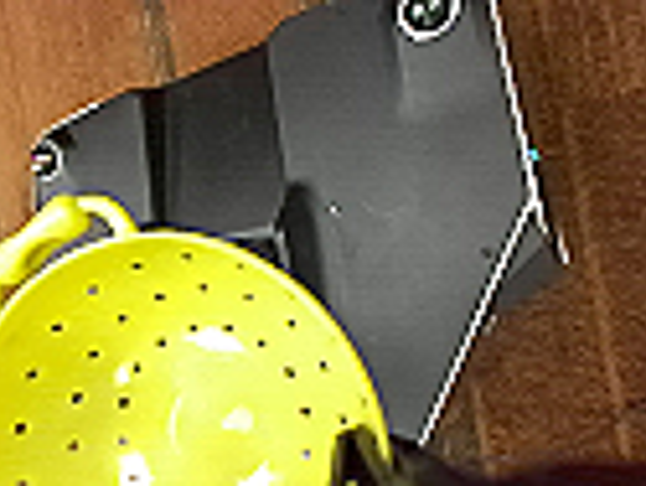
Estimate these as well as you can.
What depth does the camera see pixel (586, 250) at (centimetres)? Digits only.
63.7

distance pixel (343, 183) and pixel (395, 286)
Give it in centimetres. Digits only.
10.9

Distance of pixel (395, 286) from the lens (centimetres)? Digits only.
42.3

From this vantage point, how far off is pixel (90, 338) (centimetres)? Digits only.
13.9

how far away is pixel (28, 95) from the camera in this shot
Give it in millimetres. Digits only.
1012

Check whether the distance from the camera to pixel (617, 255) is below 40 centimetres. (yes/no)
No

